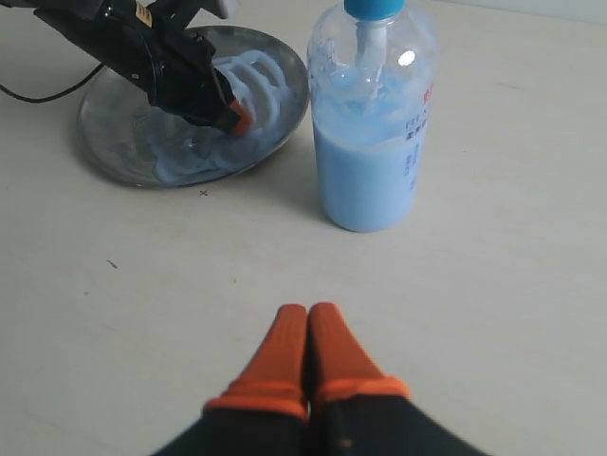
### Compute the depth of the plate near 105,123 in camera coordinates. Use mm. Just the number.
527

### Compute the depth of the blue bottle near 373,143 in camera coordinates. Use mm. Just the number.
323

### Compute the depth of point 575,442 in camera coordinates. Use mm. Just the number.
312

